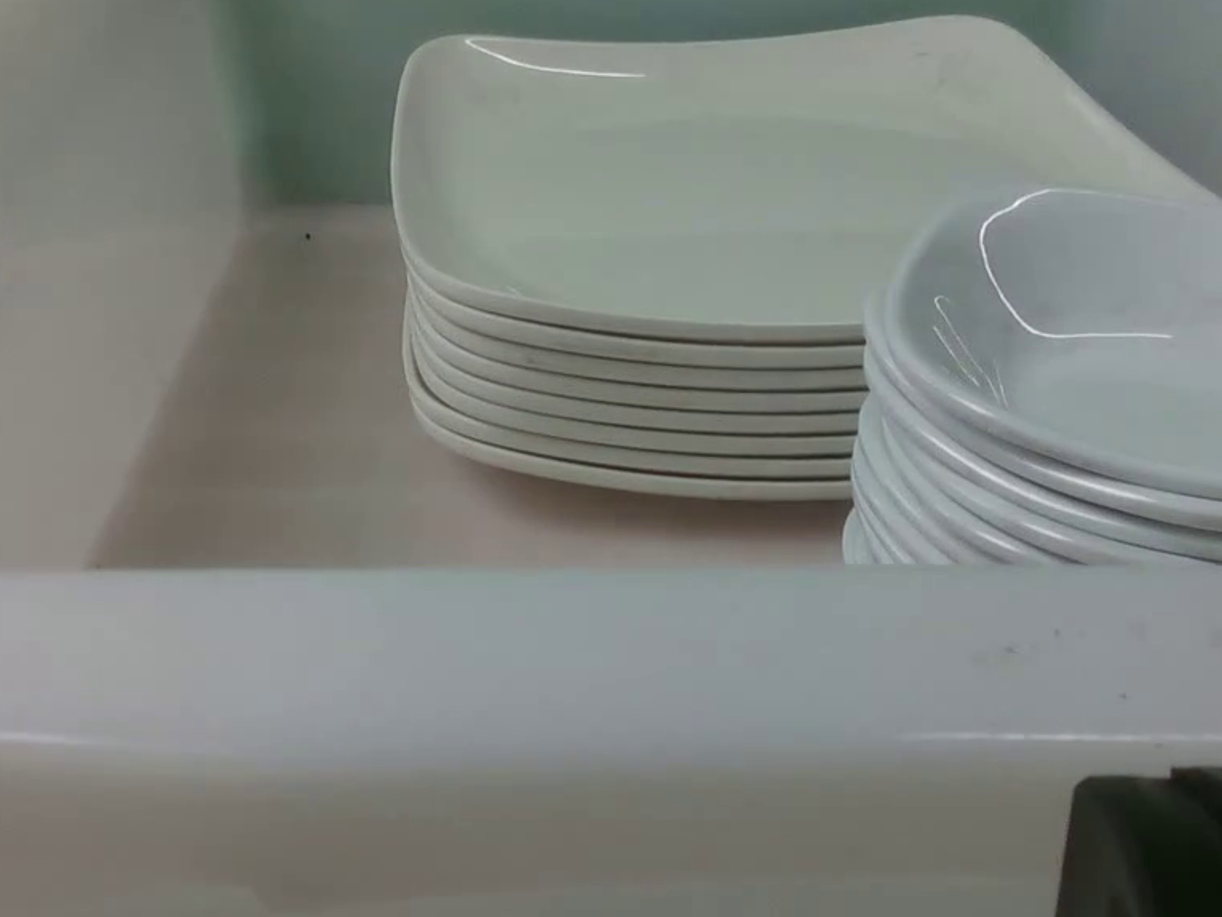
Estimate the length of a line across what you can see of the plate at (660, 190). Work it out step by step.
Physical size ~ 23.6 cm
Edge pixels: (393, 200), (1175, 169)
Size in pixels = sqrt((1175 - 393)**2 + (200 - 169)**2) = 783 px
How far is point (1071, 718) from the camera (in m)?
0.13
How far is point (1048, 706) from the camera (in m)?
0.13
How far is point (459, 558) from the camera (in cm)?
40.0
